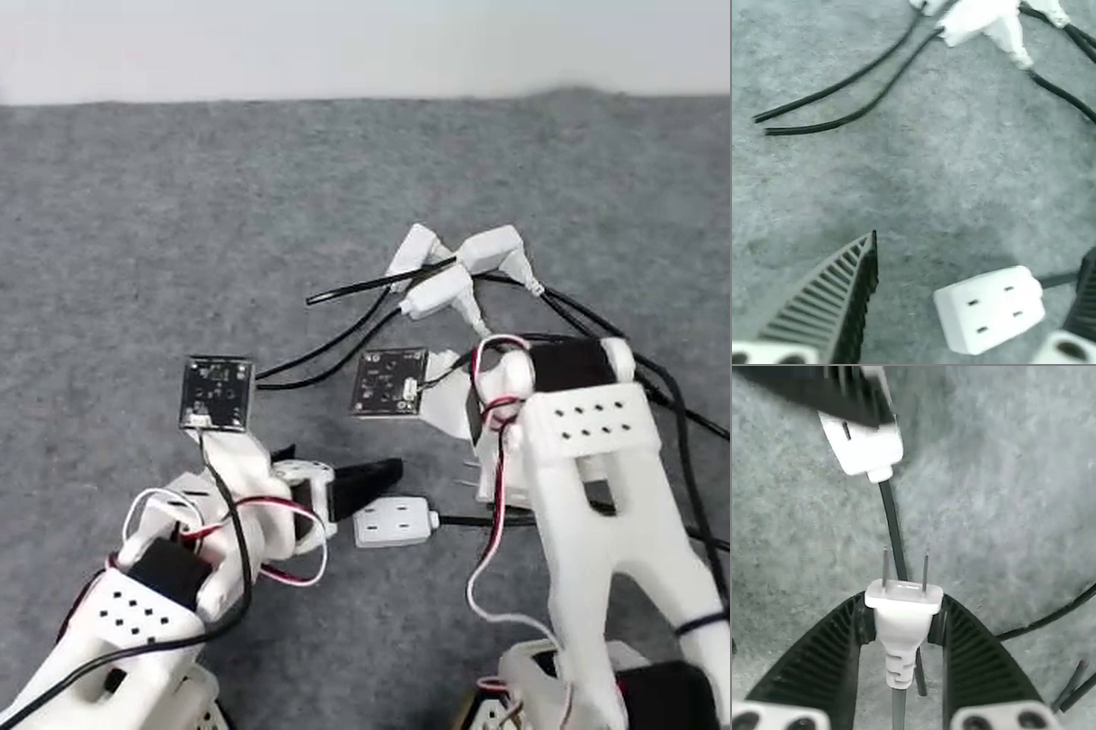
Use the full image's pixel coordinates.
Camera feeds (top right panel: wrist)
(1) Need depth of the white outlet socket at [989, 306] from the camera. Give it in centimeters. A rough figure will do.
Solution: approx. 16 centimeters
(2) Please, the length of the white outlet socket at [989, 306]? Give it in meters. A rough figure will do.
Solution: approx. 0.05 meters
